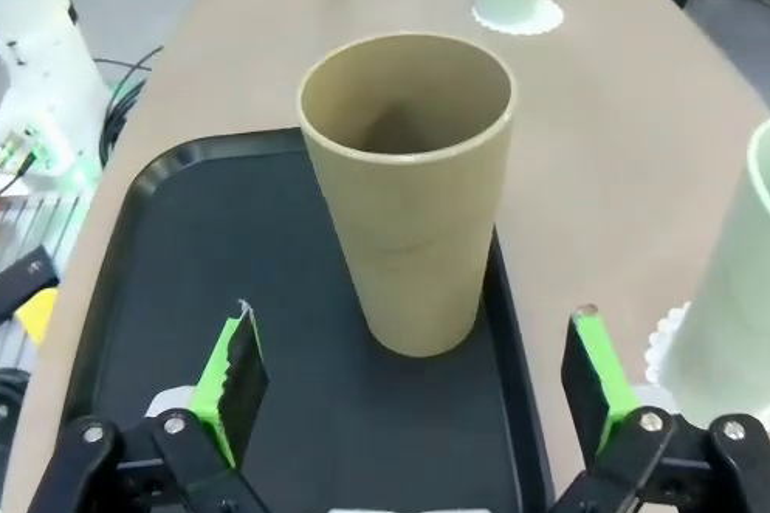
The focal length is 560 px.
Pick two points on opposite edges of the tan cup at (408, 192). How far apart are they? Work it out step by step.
Actual size ~ 7.5 cm
Edge pixels: (316, 177), (498, 208)
Apparent size = sqrt((498 - 316)**2 + (208 - 177)**2) = 185 px
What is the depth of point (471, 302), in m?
0.279
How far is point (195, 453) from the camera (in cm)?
8.2
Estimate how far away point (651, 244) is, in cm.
34.7
